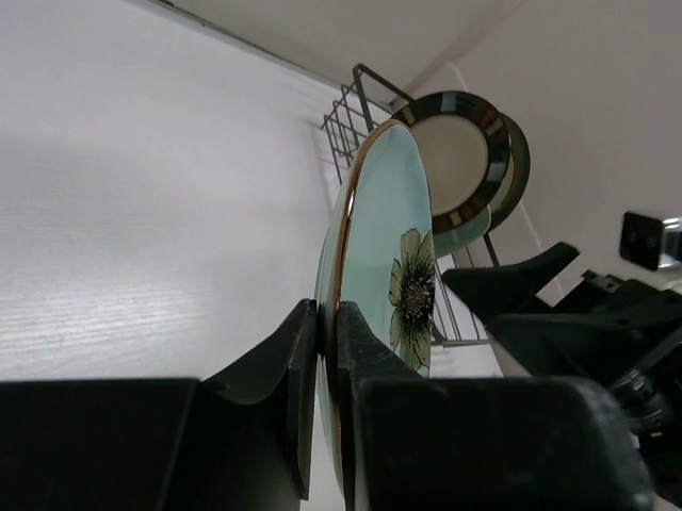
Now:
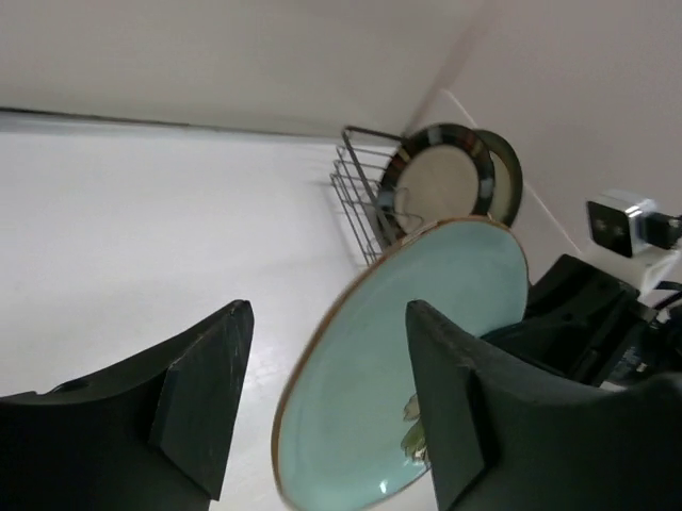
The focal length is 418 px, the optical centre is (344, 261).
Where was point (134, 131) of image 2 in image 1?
out of view
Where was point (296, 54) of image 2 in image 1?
out of view
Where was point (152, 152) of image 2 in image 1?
[120, 20]
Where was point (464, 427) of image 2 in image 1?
on the gripper
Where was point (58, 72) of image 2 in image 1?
out of view
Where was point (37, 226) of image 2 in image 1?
out of view
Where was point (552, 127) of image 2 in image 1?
[554, 130]
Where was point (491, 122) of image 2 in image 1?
hidden
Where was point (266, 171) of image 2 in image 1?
[254, 91]
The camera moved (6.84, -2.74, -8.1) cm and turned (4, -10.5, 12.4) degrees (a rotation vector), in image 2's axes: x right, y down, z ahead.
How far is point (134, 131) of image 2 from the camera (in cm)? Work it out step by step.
Match in image 1: out of view, so can't triangulate
Depth ≈ 60.1 cm
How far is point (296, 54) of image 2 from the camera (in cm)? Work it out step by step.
Match in image 1: out of view, so can't triangulate
Depth ≈ 67.7 cm
